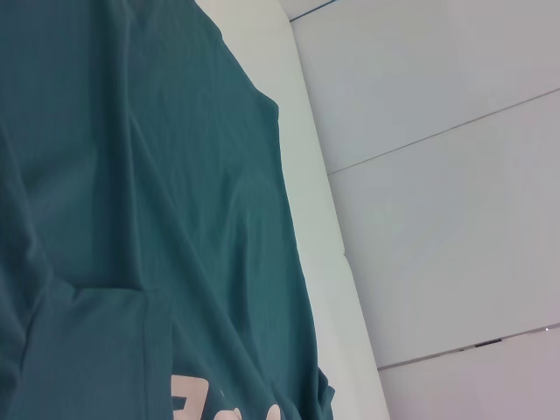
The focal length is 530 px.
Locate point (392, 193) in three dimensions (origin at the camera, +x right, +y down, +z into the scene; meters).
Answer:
(0.219, -0.037, 0.989)

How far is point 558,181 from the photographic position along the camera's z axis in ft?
2.88

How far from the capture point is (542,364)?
2.666 ft

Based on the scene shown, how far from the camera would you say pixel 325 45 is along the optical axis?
1.14 m

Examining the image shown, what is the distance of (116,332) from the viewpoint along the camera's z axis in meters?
0.26

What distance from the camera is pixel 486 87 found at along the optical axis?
0.97 meters

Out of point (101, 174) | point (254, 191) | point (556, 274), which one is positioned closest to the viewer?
point (101, 174)

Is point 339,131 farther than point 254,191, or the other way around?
point 339,131

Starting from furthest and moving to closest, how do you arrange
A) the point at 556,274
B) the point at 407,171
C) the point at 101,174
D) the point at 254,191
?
1. the point at 407,171
2. the point at 556,274
3. the point at 254,191
4. the point at 101,174

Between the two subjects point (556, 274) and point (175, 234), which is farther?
point (556, 274)

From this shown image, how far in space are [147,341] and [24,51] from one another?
173 mm

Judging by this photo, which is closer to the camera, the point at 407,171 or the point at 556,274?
the point at 556,274

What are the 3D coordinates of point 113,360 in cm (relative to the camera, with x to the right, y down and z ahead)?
(-7.6, 7.0, 25.5)

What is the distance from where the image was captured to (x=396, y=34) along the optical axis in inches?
42.46

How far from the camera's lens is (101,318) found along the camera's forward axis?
10.02 inches

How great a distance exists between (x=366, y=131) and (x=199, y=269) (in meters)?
0.74

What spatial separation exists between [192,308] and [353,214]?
681 millimetres

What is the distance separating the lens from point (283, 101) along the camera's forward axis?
2.854 feet

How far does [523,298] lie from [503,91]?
1.210ft

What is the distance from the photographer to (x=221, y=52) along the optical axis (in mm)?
632

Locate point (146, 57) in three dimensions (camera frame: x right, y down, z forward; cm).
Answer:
(-10.5, -13.0, 44.4)

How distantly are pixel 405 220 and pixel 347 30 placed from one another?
44.1 centimetres

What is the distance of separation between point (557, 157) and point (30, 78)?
846 mm
